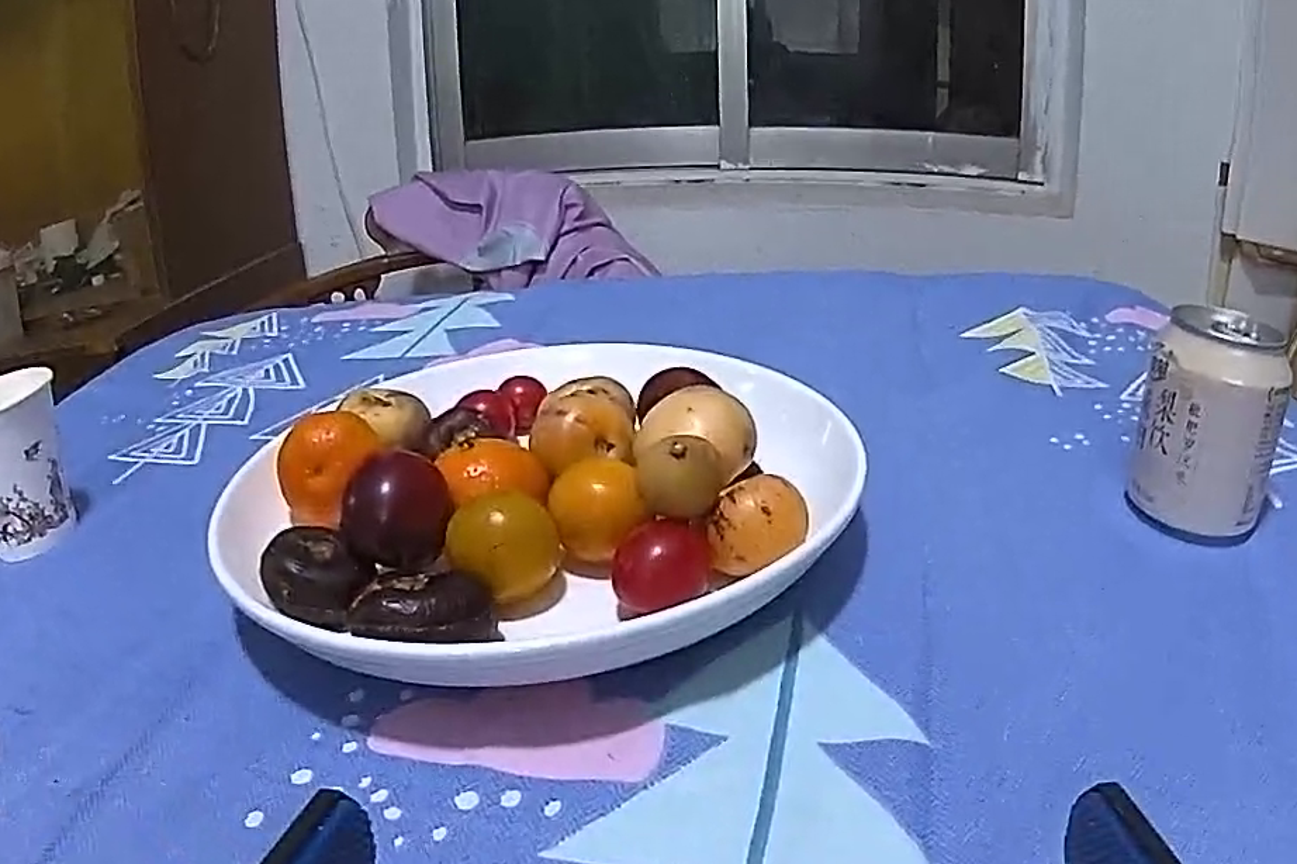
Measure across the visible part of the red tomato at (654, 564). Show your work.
Physical size ≈ 3.2 cm
Endpoints: (610, 577), (708, 550)
Size in the image = √((708 - 610)² + (577 - 550)²) = 102 px
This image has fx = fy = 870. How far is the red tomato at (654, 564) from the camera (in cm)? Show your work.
Depth = focal length · physical size / size in the image = 870 · 3.2 / 102 = 27.3 cm
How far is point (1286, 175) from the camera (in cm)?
118.4
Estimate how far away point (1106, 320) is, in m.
0.562
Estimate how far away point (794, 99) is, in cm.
137.9
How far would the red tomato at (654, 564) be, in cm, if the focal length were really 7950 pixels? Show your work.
Depth = focal length · physical size / size in the image = 7950 · 3.2 / 102 = 249.4 cm
